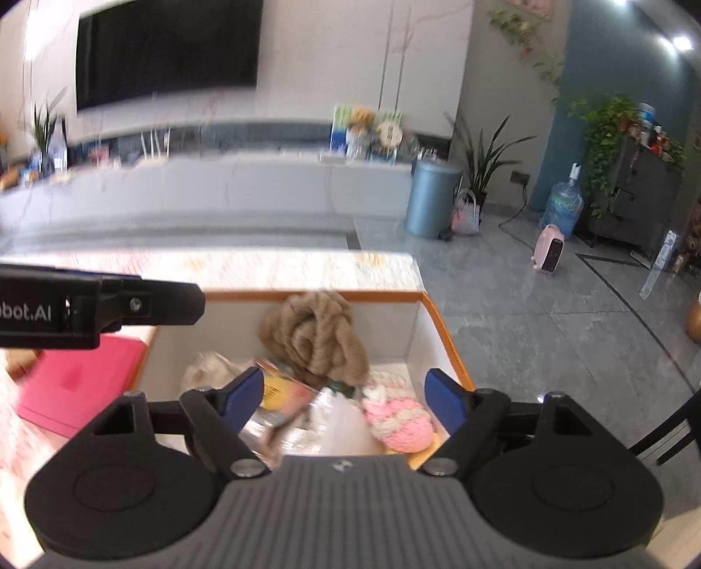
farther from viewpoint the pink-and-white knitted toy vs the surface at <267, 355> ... the surface at <267, 355>
